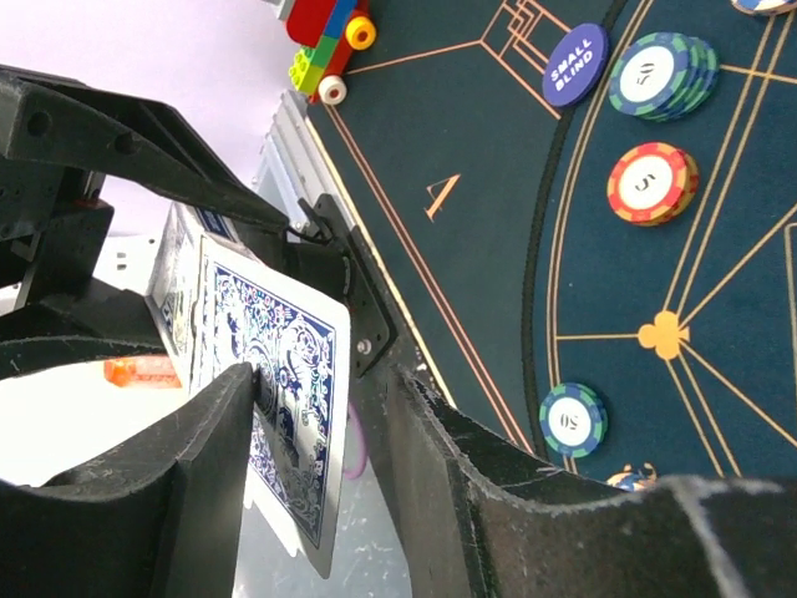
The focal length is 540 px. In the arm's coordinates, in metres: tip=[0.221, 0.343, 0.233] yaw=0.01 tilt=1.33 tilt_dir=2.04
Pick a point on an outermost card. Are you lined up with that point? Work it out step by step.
Outermost card: pixel (285, 374)
Where the gripper would land if lowered vertically: (714, 416)
Error right in the picture ≈ 0.009 m, after correcting for the viewing angle (in raw pixels, the point is left of the landing spot)
Error up in the picture ≈ 0.006 m
Picture right, in the arm's axes = (cos(yaw), sin(yaw)) = (cos(0.01), sin(0.01)) = (1.000, 0.010)
Picture up, in the arm's axes = (-sin(yaw), cos(yaw)) = (-0.010, 1.000)
Move = error right × picture right + error up × picture up = 0.009 × (1.000, 0.010) + 0.006 × (-0.010, 1.000) = (0.009, 0.006) m
New position = tip + move = (0.221, 0.343) + (0.009, 0.006) = (0.230, 0.349) m
Length of the move = √(0.009² + 0.006²) = 0.011 m
Lined up (within 0.02 m)? 0.011 < 0.02, so yes
